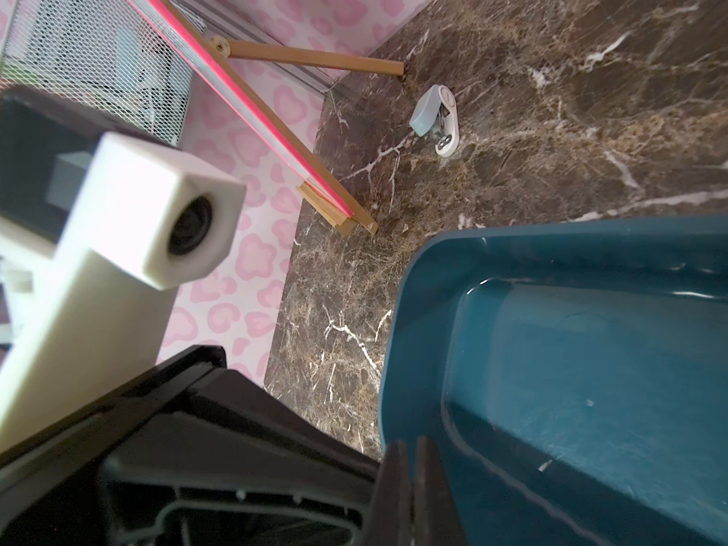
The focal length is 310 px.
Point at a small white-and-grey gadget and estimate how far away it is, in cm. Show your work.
Pixel: (436, 118)
Endpoints: (419, 98), (459, 138)
Apparent size = √((459 − 419)² + (138 − 98)²) = 57 px
True size ≈ 5.3 cm
Depth = focal length × true size / apparent size = 310 × 5.3 / 57 = 28.8 cm
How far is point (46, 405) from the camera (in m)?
0.082
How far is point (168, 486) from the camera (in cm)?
8.2
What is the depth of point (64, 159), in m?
0.075
